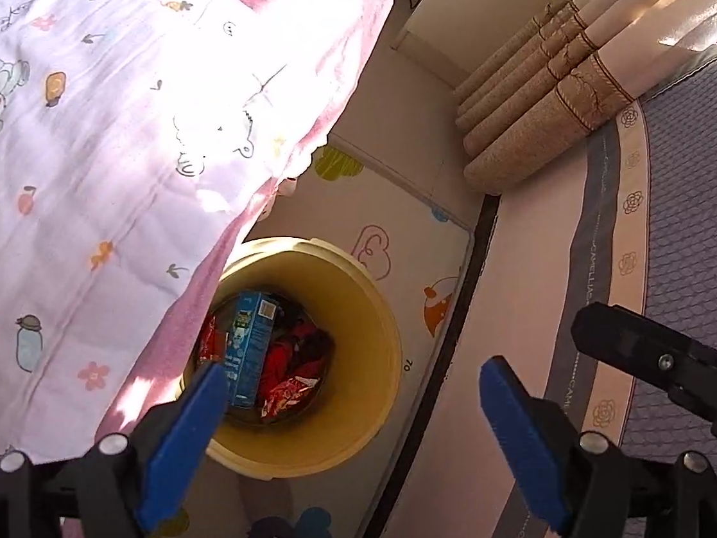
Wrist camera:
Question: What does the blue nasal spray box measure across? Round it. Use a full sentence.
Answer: The physical width of the blue nasal spray box comes out to 0.06 meters.

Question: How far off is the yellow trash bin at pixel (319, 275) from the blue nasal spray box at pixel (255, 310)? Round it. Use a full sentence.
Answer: The direct distance between the blue nasal spray box at pixel (255, 310) and the yellow trash bin at pixel (319, 275) works out to 0.12 meters.

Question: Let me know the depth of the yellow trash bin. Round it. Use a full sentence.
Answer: The depth of the yellow trash bin is 0.55 meters.

